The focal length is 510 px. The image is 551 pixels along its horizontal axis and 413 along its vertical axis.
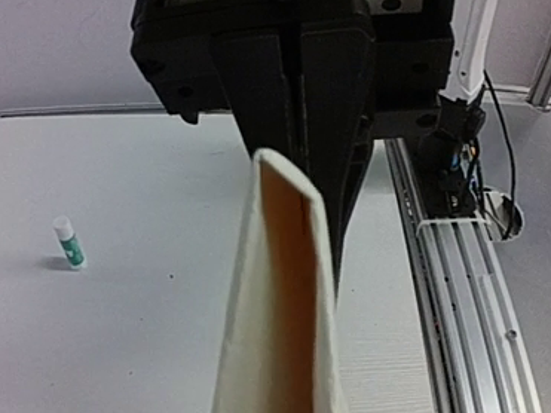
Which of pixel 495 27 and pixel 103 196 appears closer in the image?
pixel 103 196

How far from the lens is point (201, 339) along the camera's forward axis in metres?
0.53

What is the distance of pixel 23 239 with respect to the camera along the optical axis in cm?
60.6

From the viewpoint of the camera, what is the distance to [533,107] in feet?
2.71

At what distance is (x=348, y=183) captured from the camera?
148 millimetres

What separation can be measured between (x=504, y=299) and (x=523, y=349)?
6.9 cm

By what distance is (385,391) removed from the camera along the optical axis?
1.612ft

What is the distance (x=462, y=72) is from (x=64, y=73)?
0.61 meters

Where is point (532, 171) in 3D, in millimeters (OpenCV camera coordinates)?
(395, -55, 710)

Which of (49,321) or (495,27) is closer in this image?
(49,321)

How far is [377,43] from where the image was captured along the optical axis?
15.4 cm

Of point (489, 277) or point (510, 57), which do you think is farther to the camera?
point (510, 57)

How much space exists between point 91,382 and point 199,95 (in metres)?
0.42

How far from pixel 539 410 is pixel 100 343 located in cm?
48.0

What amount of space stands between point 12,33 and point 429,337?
741mm

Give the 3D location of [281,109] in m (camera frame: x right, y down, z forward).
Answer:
(0.002, -0.026, 0.133)

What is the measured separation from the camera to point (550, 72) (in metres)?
0.78

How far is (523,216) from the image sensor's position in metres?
0.65

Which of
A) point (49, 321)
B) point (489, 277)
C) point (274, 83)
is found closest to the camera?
point (274, 83)

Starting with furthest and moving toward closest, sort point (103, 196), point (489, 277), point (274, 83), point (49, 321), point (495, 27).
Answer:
point (495, 27) → point (103, 196) → point (489, 277) → point (49, 321) → point (274, 83)

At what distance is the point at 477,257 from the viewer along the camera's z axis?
0.59 m

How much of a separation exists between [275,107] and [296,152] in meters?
0.01

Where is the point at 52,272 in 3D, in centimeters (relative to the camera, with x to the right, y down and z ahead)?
(-27.2, 8.0, 57.5)
